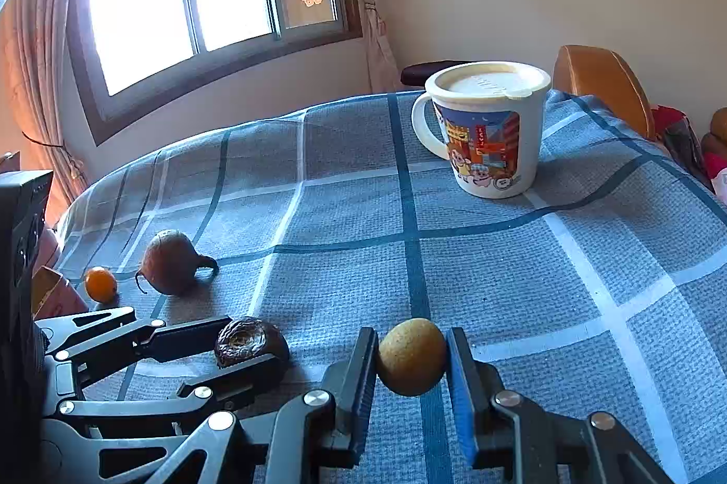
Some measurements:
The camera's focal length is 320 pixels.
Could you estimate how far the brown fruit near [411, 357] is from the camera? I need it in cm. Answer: 10.4
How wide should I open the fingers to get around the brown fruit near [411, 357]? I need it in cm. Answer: 2.7
